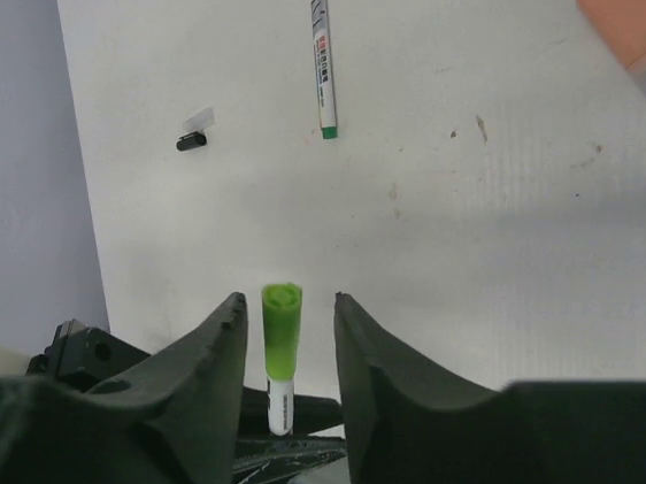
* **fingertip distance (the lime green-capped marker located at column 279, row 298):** 1.6 centimetres.
